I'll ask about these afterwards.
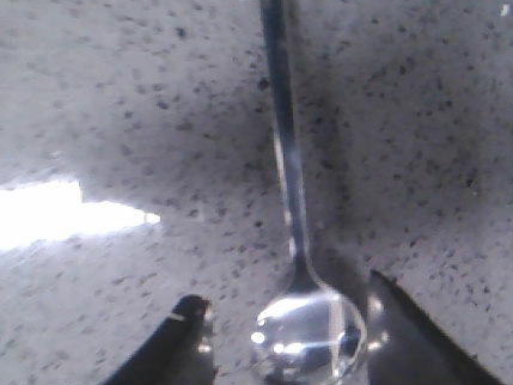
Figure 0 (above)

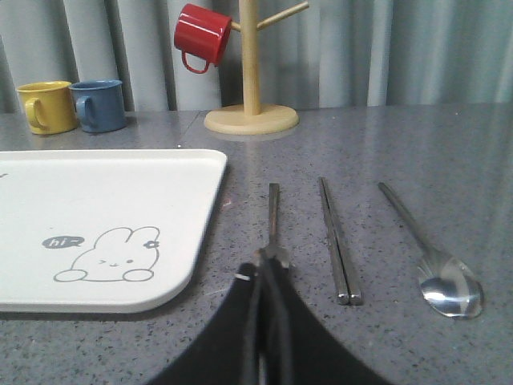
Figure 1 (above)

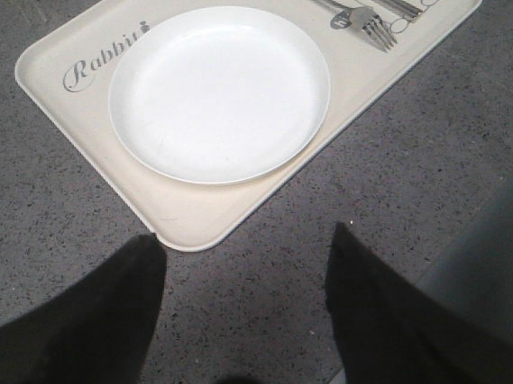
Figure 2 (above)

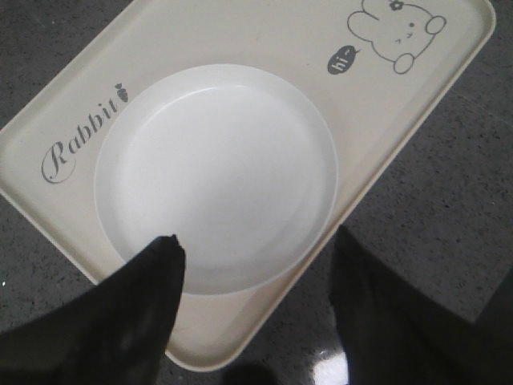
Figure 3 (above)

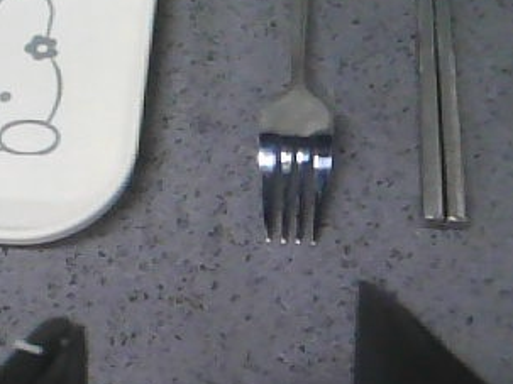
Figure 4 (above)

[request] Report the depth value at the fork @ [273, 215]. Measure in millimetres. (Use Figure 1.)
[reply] ~337mm
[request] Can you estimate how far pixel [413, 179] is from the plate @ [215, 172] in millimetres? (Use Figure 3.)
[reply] ~153mm
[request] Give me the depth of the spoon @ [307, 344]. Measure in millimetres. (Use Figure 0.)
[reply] ~189mm
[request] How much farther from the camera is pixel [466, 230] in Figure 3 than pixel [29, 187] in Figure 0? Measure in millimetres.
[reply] 117mm
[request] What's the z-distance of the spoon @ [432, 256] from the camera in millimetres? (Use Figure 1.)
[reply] ~279mm
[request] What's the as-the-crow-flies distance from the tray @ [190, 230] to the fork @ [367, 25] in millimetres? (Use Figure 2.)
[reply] ~251mm
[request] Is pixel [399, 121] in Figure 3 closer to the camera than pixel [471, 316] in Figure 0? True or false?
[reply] false
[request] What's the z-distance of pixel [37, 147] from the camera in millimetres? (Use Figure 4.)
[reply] ~277mm
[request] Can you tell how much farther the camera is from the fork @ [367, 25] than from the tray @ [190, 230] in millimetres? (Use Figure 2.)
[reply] ~76mm
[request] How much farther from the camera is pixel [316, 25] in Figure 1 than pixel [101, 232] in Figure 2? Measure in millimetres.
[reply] 313mm
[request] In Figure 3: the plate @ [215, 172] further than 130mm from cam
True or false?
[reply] true
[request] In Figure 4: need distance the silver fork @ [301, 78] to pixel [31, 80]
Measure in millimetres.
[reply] ~95mm
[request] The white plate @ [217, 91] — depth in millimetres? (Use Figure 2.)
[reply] ~380mm
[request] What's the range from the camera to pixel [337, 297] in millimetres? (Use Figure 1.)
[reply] ~243mm
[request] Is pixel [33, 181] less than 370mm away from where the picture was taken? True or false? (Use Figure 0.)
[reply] true
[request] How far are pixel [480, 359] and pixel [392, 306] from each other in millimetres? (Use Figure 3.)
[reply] ~19mm
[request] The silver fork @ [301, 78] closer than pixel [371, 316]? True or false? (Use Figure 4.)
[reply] false
